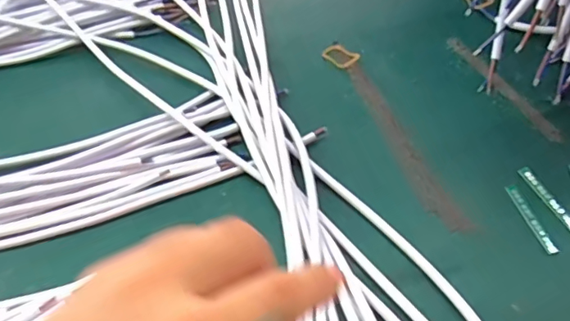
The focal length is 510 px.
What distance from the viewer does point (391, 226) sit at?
339mm

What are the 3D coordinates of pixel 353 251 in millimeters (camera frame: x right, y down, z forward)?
(45, 60, 330)

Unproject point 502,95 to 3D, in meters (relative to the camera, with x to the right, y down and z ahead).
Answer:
(0.178, -0.053, 0.407)

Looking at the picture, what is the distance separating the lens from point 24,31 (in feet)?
1.746

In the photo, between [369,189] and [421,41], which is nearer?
[369,189]

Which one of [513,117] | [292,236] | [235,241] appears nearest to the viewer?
[235,241]

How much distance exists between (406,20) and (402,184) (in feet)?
0.708

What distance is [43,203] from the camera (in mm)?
393

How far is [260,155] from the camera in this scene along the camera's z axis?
380 millimetres

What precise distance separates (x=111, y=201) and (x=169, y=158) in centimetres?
5.3

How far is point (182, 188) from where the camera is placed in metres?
0.391

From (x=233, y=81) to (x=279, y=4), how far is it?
145 mm

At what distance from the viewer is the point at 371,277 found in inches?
12.47

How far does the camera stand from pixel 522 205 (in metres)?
0.338

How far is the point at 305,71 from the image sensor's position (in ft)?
1.496

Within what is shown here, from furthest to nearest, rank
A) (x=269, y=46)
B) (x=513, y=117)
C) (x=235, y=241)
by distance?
(x=269, y=46) > (x=513, y=117) > (x=235, y=241)

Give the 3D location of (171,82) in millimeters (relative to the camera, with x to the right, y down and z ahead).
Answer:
(-103, -71, 464)

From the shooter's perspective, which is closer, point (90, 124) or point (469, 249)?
point (469, 249)

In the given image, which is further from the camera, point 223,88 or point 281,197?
point 223,88

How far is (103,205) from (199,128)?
0.093 m

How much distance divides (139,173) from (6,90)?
0.224 meters

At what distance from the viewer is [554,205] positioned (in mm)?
334

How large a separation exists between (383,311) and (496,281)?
72 millimetres
